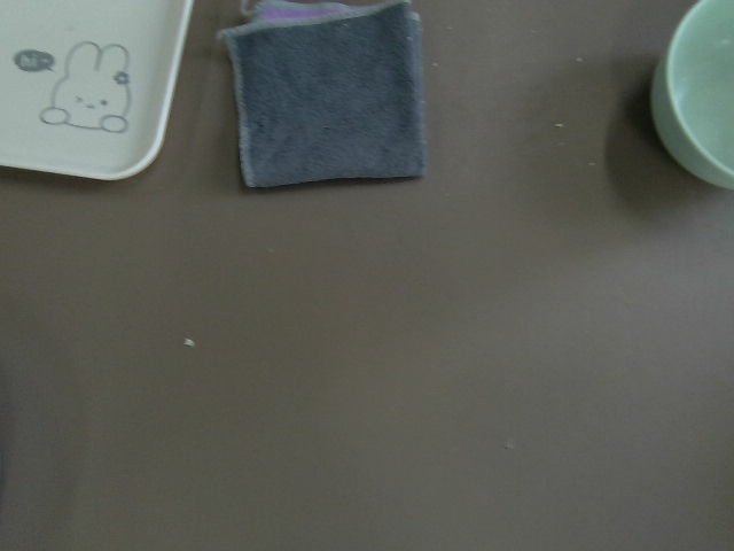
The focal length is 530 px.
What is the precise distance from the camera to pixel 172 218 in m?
0.341

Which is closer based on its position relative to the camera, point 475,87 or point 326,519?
point 326,519

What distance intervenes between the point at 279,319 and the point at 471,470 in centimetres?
14.9

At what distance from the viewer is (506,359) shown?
1.084ft

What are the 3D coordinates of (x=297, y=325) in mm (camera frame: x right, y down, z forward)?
(-44, 32, 332)

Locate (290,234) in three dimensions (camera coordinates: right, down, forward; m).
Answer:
(-0.050, -0.025, 0.340)

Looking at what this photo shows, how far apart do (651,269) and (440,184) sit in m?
0.146

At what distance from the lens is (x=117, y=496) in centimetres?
31.5

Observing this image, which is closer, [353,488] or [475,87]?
[353,488]

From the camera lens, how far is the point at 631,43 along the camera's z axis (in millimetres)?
364

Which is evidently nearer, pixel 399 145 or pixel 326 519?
pixel 326 519

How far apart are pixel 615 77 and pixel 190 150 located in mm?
290

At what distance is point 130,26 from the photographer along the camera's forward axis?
0.365 m

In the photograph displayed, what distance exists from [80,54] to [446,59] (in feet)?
0.822

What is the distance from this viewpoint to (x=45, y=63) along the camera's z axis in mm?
363

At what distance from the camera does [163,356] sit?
0.328 m

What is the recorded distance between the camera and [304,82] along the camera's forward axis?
0.350 m

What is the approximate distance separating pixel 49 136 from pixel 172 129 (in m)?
0.082

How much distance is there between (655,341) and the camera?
0.335m

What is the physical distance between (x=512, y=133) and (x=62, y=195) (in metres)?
0.297

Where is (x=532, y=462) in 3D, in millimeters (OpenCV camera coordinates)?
(100, 115, 323)
